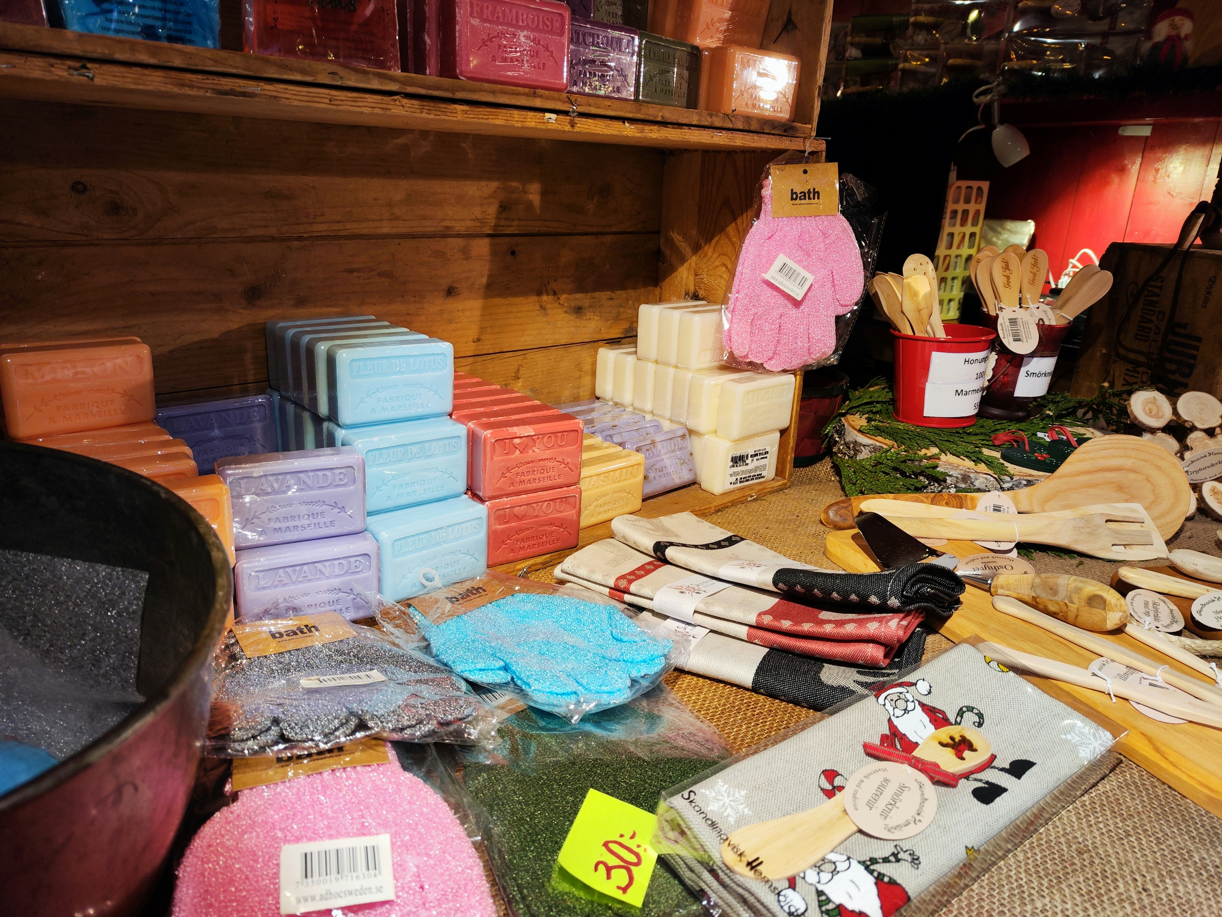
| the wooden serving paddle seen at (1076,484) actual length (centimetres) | 29.8 |
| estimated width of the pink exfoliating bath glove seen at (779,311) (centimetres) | 13.4 |
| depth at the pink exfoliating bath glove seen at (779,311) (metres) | 0.870 |
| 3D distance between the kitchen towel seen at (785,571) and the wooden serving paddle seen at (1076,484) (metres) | 0.316 |
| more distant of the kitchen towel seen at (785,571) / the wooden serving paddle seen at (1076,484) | wooden serving paddle |
